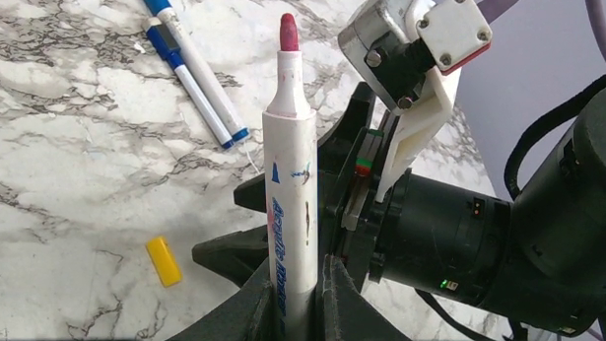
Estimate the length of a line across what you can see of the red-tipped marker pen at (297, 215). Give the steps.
Physical size ≈ 1.2 cm
Opposite edges: (268, 217), (316, 215)
Size in pixels = sqrt((316 - 268)^2 + (217 - 215)^2) = 48 px
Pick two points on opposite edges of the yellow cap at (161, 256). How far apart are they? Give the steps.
Physical size ≈ 3.1 cm
Opposite edges: (153, 238), (174, 283)
Size in pixels = sqrt((174 - 153)^2 + (283 - 238)^2) = 50 px
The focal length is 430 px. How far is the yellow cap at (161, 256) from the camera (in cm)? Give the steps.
Depth = focal length * physical size / size in pixels = 430 * 3.1 / 50 = 26.7 cm
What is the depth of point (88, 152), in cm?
25.9
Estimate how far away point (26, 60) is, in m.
0.25
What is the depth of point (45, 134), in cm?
24.4
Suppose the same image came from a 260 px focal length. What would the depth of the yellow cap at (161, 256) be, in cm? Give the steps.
Depth = focal length * physical size / size in pixels = 260 * 3.1 / 50 = 16.1 cm
